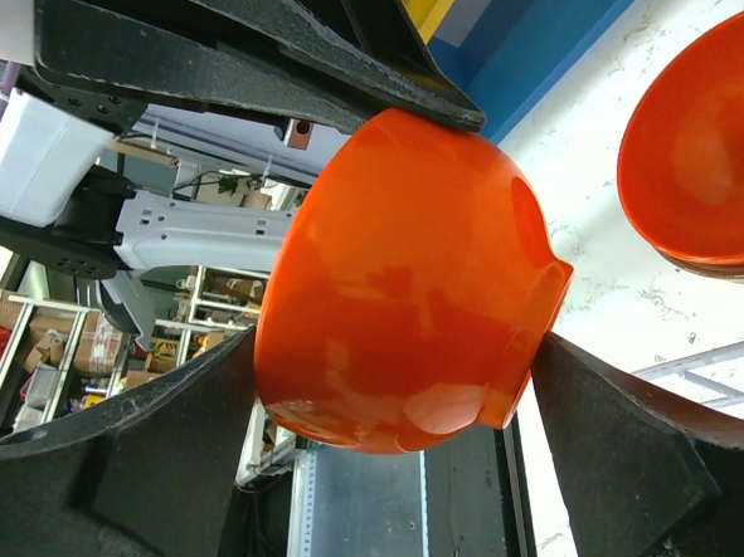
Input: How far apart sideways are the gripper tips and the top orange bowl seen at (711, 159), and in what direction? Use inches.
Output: 5.9 inches right.
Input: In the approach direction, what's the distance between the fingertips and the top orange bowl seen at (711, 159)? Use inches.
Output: 4.3 inches.
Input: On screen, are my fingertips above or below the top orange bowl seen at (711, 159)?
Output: Below.
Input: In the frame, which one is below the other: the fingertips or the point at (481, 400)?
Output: The point at (481, 400).
